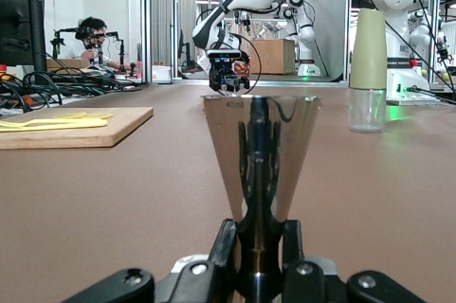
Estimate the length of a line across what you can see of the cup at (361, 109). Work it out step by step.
Physical span ≈ 7.0 cm
Edges: (349, 109), (385, 110)
Apparent span = sqrt((385 - 349)^2 + (110 - 109)^2) = 36 px
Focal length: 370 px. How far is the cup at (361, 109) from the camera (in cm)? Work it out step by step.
Depth = focal length * physical span / apparent span = 370 * 7.0 / 36 = 71.9 cm
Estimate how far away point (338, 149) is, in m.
0.562
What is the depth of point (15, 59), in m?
1.265
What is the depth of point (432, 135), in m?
0.678
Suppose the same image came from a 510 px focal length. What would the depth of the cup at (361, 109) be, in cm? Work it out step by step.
Depth = focal length * physical span / apparent span = 510 * 7.0 / 36 = 99.2 cm
